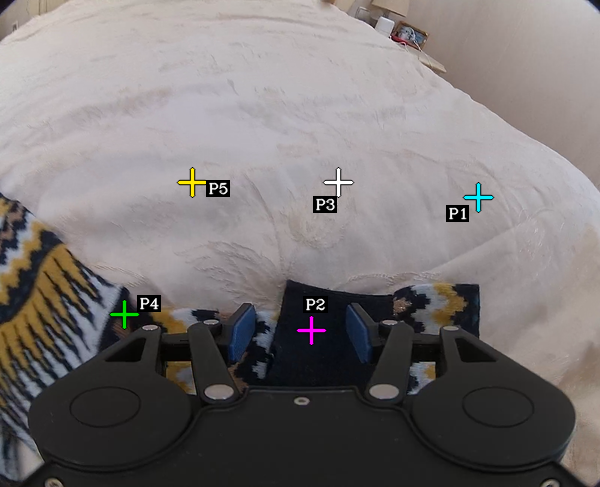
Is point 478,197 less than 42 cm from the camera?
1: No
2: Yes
2
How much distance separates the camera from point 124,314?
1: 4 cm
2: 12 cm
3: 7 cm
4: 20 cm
2
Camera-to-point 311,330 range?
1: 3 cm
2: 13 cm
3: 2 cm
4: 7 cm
2
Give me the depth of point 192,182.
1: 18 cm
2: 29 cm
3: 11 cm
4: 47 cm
1
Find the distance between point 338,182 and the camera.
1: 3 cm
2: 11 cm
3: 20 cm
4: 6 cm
3
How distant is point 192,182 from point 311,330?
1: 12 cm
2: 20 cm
1
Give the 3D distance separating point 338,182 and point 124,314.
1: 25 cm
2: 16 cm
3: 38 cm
2
